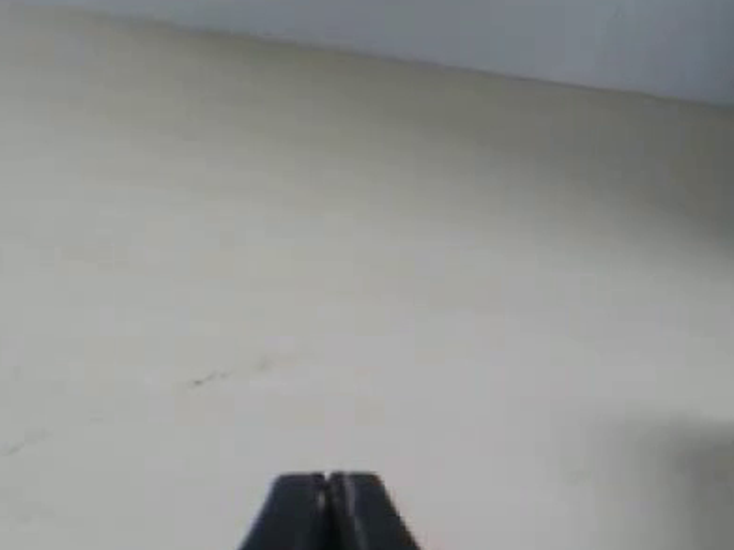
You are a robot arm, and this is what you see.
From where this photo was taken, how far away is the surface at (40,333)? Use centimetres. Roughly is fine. 38 centimetres
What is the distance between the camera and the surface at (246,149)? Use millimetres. 534 millimetres
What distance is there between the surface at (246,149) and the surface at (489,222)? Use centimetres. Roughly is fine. 15 centimetres
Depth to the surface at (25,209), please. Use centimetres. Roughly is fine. 45 centimetres
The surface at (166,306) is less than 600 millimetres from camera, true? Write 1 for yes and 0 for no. 1
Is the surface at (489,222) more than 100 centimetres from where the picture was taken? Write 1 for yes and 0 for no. 0
